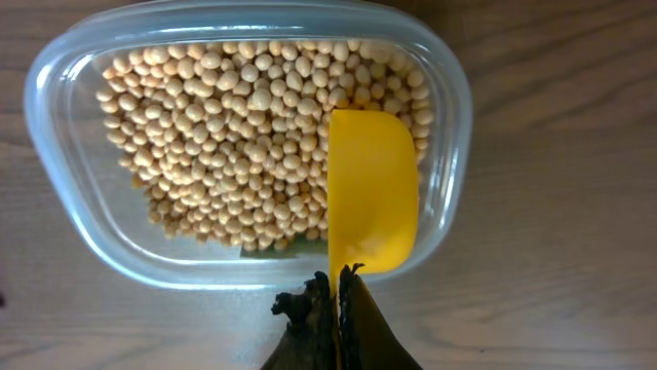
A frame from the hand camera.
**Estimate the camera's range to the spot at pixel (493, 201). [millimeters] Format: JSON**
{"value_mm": 227}

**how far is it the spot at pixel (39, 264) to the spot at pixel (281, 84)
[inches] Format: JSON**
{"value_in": 9.7}

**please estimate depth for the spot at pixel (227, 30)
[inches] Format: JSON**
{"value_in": 4.5}

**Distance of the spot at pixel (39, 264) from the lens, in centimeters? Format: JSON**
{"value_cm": 24.4}

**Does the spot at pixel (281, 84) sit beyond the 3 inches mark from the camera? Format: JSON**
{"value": true}

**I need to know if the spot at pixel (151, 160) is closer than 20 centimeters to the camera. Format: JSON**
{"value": true}

